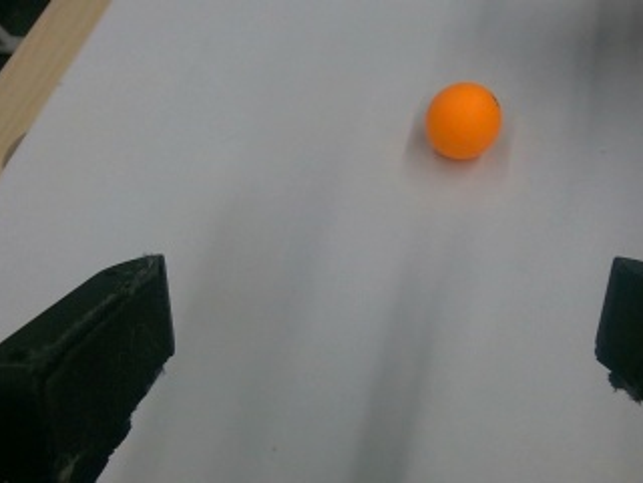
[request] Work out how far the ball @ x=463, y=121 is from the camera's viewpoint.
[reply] I'd say 8.6 in.
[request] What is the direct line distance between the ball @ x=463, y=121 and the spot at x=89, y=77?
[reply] roughly 11.4 in
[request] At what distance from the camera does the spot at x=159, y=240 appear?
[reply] Its depth is about 10.7 in.
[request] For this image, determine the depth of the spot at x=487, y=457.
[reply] I'd say 7.4 in.
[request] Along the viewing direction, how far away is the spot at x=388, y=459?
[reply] 7.7 in, roughly.
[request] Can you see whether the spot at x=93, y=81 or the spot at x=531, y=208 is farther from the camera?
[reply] the spot at x=93, y=81
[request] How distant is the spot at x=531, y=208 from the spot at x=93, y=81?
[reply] Somewhere around 12.9 in.
